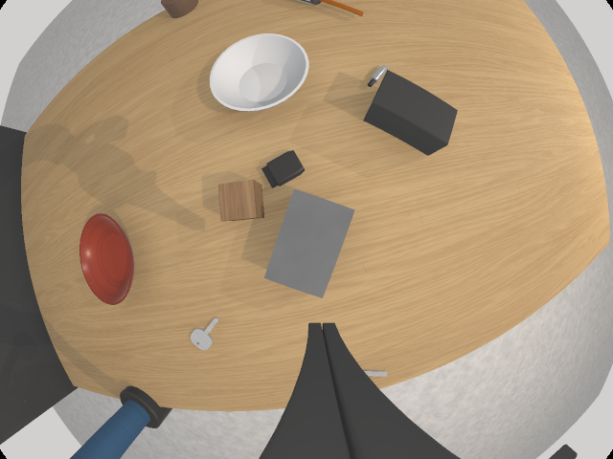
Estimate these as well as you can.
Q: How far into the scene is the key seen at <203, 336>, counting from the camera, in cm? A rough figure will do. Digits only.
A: 24
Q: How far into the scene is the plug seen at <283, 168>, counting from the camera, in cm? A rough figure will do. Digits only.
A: 22
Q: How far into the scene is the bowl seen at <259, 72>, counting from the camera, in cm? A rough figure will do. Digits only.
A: 23
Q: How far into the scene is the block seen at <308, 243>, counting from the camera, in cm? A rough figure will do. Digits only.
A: 21
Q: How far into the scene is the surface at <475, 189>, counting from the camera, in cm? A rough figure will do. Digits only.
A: 23
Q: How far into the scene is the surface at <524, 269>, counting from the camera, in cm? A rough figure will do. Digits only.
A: 23
